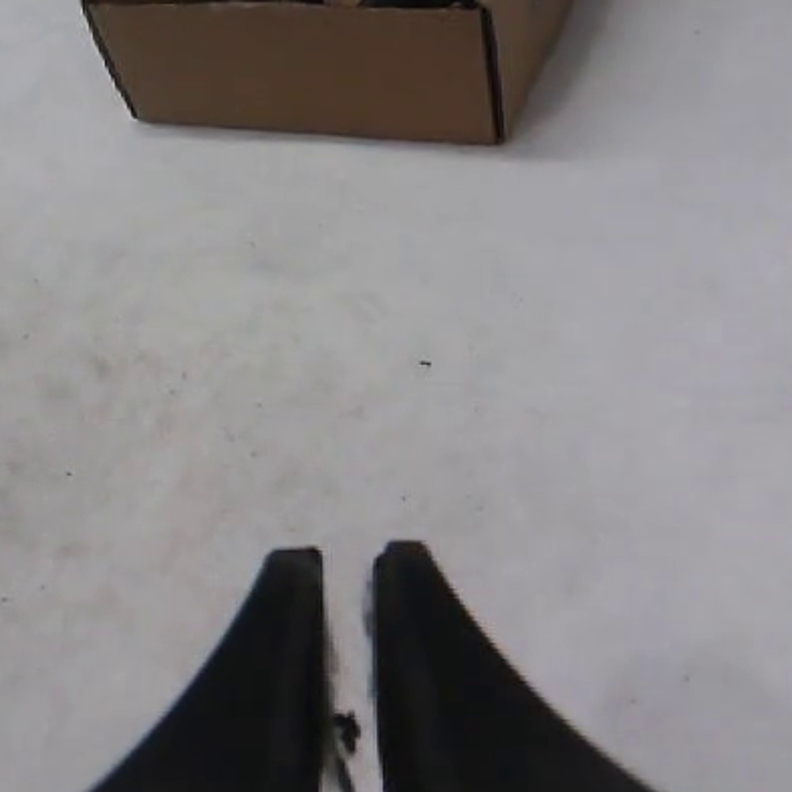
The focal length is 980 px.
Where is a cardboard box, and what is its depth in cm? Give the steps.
Location: (293, 69)
Opposite edges: (89, 29), (559, 29)
Size in the image = 559 - 89 = 470 px
Actual size ≈ 16.6 cm
Distance from the camera = focal length * actual size / size in the image = 980 * 16.6 / 470 = 34.6 cm
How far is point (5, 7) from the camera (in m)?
0.48
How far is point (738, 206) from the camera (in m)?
0.29
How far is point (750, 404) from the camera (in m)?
0.24
